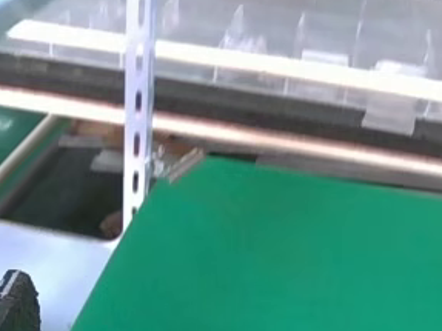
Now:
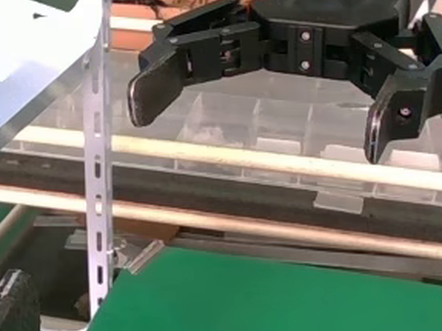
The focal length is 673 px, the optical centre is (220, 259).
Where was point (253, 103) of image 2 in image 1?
[297, 16]
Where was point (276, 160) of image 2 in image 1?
[323, 74]
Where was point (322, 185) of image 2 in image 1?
[371, 103]
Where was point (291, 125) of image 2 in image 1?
[339, 40]
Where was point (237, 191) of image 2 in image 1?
[280, 106]
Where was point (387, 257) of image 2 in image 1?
[433, 185]
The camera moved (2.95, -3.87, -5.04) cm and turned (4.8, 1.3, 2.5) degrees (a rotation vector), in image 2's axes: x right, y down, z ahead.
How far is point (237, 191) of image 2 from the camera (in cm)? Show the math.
Same point in image 1: (280, 106)
Lens distortion: small
Without the rotation = (280, 106) rotated by (-4.8, -1.3, -2.5) degrees = (258, 162)
Parallax in y = 162 − 191 = -29 px
Pixels from centre = 162 − 259 = -97 px
Depth = (focal length × move down − pixels from centre × move ahead) ÷ parallax = (673 × (-3.87) − (-97) × (-5.04)) ÷ (-29) = (-2604.51 − 488.88) ÷ (-29) = -3093.39 ÷ (-29) = 106.7 cm
